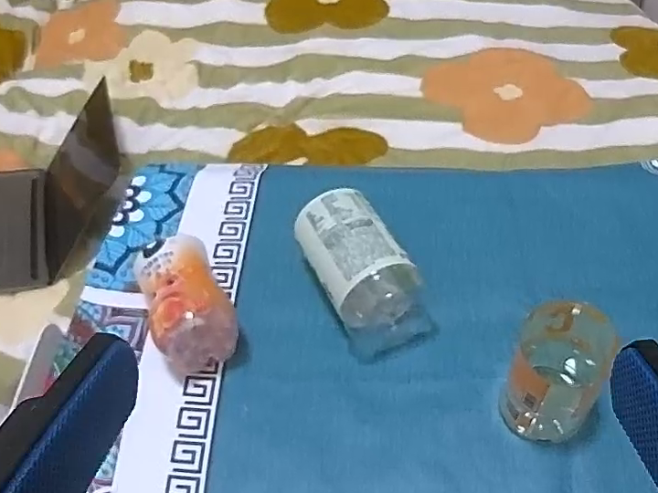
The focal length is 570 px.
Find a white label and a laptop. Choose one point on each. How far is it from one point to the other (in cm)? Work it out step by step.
White label: at (343, 240), depth: about 38.0 cm
Laptop: at (3, 232), depth: about 69.9 cm
Offset across the image: about 53.0 cm
Depth offset = 69.9 - 38.0 = 31.9 cm
Total distance = sqrt(offset across the image^2 + depth offset^2) = sqrt(53.0^2 + 31.9^2) = 61.9 cm
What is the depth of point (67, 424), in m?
0.080
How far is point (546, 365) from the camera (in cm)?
29.2
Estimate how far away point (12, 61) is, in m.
1.058
